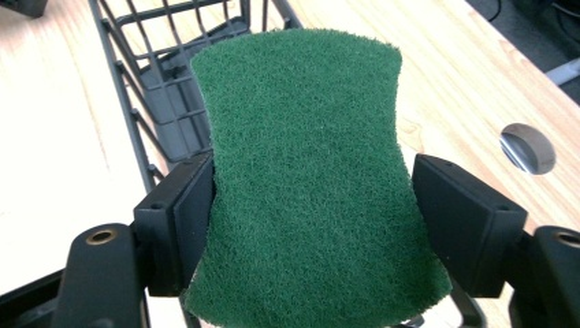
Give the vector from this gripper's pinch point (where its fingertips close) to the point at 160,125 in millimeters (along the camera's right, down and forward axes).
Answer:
(-99, -34, 95)

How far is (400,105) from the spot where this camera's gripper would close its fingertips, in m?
0.182

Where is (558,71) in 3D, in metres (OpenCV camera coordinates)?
(1.067, -0.365, 1.171)

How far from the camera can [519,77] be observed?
11.43 inches

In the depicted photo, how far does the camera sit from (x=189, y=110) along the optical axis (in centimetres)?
21.6

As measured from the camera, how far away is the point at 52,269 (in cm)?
18.2

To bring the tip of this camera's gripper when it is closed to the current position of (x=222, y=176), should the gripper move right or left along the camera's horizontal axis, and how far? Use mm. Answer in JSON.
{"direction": "left", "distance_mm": 28}

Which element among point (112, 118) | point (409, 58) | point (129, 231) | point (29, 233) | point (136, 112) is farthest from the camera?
point (409, 58)

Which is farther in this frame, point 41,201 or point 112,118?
point 112,118

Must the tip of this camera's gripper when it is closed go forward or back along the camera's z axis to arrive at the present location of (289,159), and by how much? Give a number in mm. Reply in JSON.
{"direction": "back", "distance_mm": 28}

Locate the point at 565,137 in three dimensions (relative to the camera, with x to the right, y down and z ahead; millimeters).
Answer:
(250, -24, 267)

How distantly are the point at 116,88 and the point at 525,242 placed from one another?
0.467 feet

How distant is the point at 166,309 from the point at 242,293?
0.427ft

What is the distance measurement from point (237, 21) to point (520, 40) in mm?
1510

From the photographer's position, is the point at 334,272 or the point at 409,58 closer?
the point at 334,272

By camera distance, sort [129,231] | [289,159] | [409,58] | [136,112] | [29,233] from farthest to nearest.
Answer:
[409,58]
[29,233]
[136,112]
[289,159]
[129,231]

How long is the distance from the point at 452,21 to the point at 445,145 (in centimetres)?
15.5

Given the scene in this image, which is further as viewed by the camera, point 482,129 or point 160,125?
point 482,129

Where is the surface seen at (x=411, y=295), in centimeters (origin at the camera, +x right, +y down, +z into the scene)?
(3.4, 3.7, 8.2)

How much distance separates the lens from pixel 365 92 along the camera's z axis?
0.091m

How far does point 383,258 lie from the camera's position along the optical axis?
83 millimetres

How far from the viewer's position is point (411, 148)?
0.244 metres

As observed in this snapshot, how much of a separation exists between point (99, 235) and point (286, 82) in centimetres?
6.2

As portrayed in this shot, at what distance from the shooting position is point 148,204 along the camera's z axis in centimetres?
6.5

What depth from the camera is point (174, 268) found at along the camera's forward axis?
0.067 meters

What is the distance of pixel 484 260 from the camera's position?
67 millimetres
